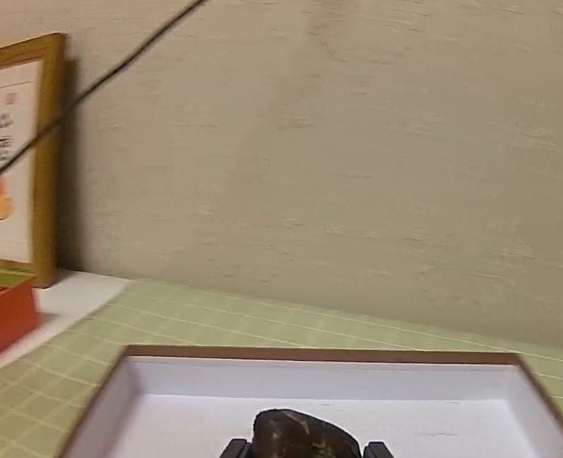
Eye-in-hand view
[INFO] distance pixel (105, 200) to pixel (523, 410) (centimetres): 58.0
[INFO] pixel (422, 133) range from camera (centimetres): 53.5
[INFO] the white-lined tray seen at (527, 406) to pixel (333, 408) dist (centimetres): 15.5
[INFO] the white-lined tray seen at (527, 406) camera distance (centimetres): 35.8
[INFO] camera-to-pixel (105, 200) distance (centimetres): 70.3
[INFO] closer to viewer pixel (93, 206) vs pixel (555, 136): pixel (555, 136)
